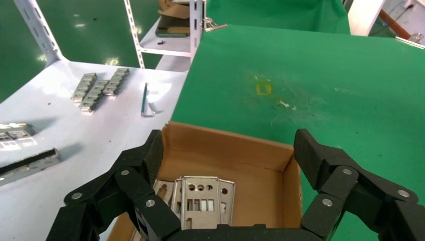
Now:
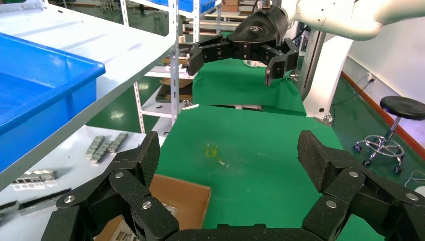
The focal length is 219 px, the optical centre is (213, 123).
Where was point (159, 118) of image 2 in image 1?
[162, 56]
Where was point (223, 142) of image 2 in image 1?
[277, 74]
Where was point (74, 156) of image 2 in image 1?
[56, 102]
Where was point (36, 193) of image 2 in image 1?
[6, 156]
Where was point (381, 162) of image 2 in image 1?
hidden
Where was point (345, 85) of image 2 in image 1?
hidden
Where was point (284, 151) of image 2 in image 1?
[372, 85]
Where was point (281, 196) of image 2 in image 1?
[395, 155]
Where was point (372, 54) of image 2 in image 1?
out of view
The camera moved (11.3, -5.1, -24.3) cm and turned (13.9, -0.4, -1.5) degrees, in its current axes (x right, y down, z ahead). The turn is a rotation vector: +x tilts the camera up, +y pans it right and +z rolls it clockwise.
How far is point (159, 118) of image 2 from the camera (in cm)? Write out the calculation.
Match in image 1: (162, 56)
Lens distortion: small
Corrected for the turn = (162, 56) rotated by (-13.9, 0.4, 1.5) degrees = (167, 110)
Disparity in x = 167 - 159 = 8 px, too small to triangulate
Estimated depth ≈ 216.6 cm
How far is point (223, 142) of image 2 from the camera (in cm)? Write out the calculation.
Match in image 1: (277, 74)
Lens distortion: small
Corrected for the turn = (277, 74) rotated by (-13.9, 0.4, 1.5) degrees = (278, 130)
Disparity in x = 278 - 223 = 55 px
Pixels from centre = 278 - 213 = 65 px
Depth = (focal length × move right - pixels from centre × move ahead) / disparity = (219 × 11.3 - 65 × (-24.3)) / 55 = (2474.7 - (-1579.5)) / 55 = 4054.2 / 55 = 73.7 cm
